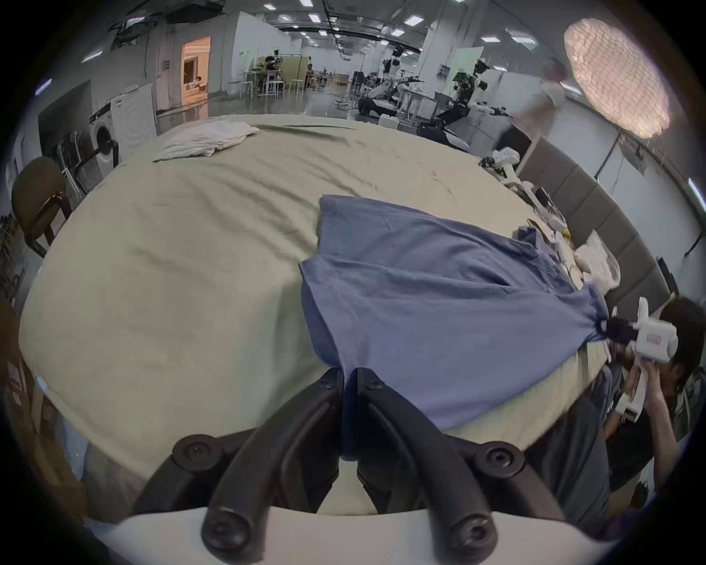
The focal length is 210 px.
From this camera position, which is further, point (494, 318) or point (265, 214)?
point (265, 214)

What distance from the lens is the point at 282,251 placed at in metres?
0.241

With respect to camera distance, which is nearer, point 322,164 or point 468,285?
point 468,285

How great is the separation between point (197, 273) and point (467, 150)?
10.044 ft

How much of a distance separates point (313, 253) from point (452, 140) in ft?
9.157

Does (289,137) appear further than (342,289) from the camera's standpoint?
Yes

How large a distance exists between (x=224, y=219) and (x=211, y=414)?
0.812ft

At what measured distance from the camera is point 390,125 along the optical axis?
2.679 m

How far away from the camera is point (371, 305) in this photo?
0.198 m

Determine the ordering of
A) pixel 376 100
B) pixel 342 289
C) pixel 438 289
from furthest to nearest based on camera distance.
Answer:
pixel 376 100 → pixel 438 289 → pixel 342 289

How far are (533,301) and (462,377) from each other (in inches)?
8.20

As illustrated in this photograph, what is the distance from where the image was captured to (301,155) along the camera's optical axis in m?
0.408

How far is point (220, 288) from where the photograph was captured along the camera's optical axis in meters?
0.197

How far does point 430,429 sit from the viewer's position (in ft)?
0.185

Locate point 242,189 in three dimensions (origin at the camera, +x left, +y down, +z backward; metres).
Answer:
(0.188, -0.160, -0.300)

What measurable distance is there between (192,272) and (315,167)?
31.1cm

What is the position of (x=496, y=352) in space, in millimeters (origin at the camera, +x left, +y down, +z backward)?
(-164, 79, -195)

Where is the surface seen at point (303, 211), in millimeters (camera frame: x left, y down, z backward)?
(74, -106, -290)

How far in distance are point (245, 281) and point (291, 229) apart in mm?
96

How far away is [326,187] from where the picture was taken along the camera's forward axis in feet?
1.119

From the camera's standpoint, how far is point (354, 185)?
0.362 metres

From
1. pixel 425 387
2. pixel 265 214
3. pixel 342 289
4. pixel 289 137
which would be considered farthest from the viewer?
pixel 289 137

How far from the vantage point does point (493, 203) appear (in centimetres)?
51.6
